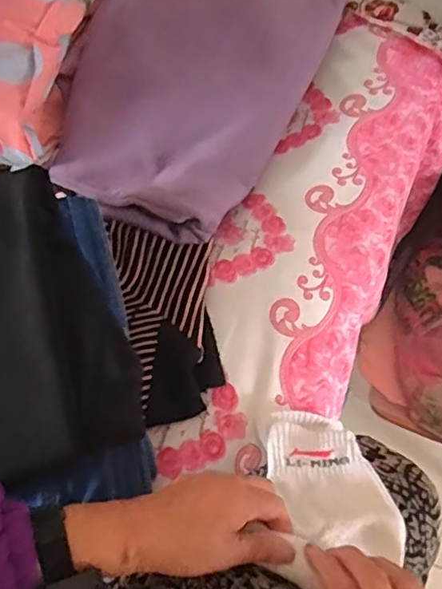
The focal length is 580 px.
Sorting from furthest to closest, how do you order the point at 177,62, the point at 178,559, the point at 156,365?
the point at 177,62, the point at 156,365, the point at 178,559

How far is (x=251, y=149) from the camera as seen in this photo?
0.650 meters

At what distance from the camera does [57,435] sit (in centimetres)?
45.0

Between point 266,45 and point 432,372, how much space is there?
0.473 metres

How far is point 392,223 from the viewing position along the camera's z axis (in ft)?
2.135

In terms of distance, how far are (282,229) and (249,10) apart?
0.286 m

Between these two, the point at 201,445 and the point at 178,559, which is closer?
the point at 178,559

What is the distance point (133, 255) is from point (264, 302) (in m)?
0.149

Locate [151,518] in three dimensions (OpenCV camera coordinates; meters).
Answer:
(-0.045, 0.145, 0.370)

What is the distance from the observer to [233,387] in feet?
1.821

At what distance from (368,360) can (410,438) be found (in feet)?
1.343

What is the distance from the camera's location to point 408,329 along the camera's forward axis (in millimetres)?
799

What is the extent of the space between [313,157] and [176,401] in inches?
13.03

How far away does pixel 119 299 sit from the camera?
20.51 inches

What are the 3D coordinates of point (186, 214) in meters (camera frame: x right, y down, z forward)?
(-0.034, -0.079, 0.572)

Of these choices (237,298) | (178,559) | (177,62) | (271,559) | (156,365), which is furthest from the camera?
(177,62)

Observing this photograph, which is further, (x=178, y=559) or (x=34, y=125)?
(x=34, y=125)

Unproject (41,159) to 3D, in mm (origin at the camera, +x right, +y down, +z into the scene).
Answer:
(-196, -148, 630)

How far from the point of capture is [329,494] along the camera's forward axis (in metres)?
0.462

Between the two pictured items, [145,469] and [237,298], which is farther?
[237,298]

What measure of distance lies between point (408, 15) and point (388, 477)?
0.624 metres

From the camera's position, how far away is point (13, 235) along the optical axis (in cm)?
48.5

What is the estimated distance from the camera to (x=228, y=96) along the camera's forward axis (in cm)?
66.2
